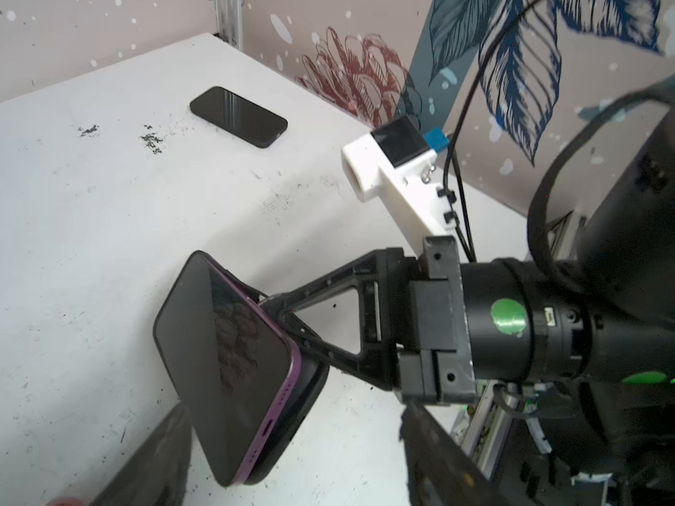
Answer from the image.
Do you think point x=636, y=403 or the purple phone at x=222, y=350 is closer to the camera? The purple phone at x=222, y=350, by the look of it.
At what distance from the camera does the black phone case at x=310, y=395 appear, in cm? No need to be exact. Depth: 17 cm.
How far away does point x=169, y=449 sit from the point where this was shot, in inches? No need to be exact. Estimated at 3 in.
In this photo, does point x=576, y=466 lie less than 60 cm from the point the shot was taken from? Yep.
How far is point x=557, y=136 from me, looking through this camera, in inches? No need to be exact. Close to 18 in.
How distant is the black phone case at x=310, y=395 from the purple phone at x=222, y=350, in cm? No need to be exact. 6 cm
